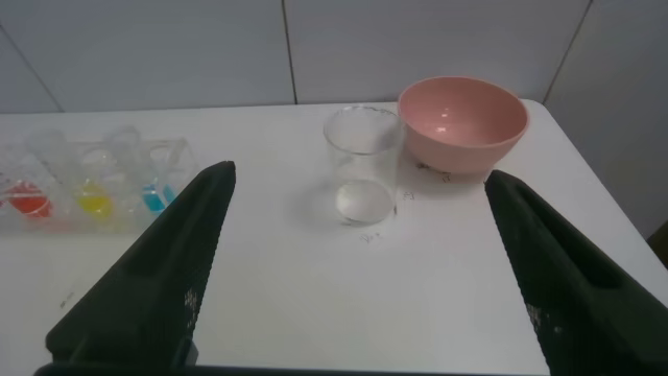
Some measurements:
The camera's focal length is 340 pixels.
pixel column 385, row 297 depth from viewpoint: 0.320 m.
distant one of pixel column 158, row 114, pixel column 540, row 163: Pixel column 158, row 114.
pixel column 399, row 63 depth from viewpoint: 0.498 m.
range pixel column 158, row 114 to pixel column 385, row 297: 0.464 m.
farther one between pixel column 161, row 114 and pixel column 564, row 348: Pixel column 161, row 114.
